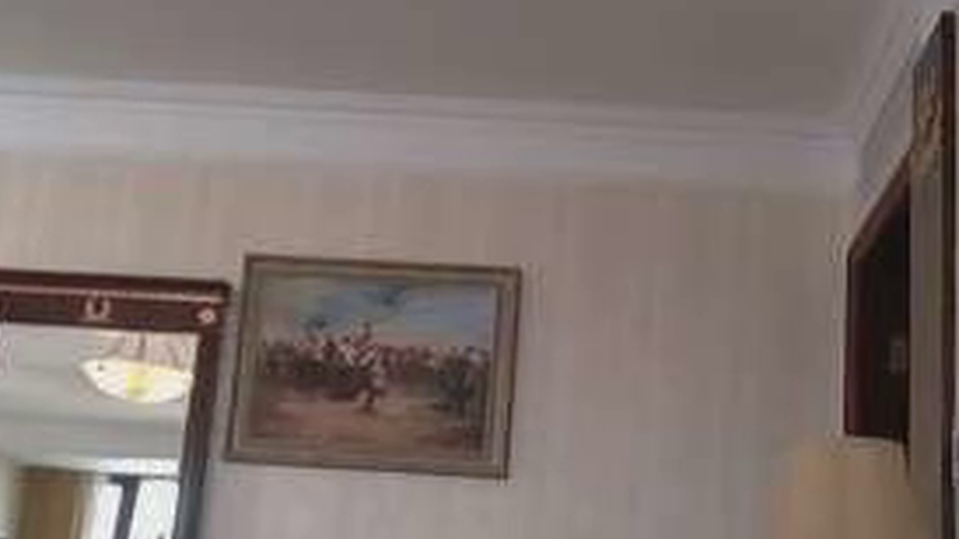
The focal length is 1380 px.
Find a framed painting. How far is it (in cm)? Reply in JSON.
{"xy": [376, 362], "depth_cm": 387.8}
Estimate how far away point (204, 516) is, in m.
3.79
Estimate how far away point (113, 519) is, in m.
3.76
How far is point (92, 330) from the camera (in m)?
3.89
